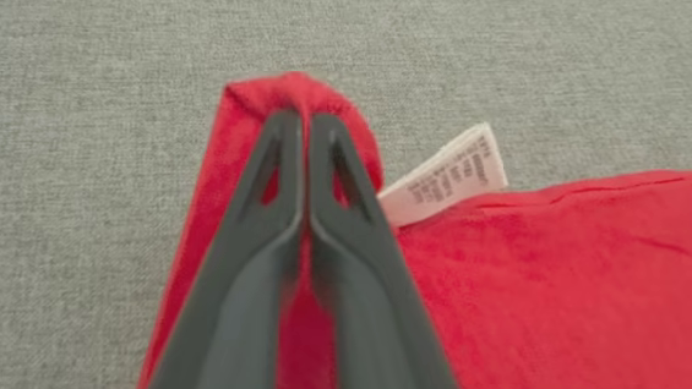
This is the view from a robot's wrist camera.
1. How far is the surface at (120, 352) located from the surface at (379, 100) (cm)?
roughly 10.1 cm
2. The surface at (492, 115) to the surface at (590, 83), how far (cm)?
roughly 4.4 cm
3. Which object has the greater depth, the surface at (221, 26) or the surface at (120, 352)?
the surface at (221, 26)
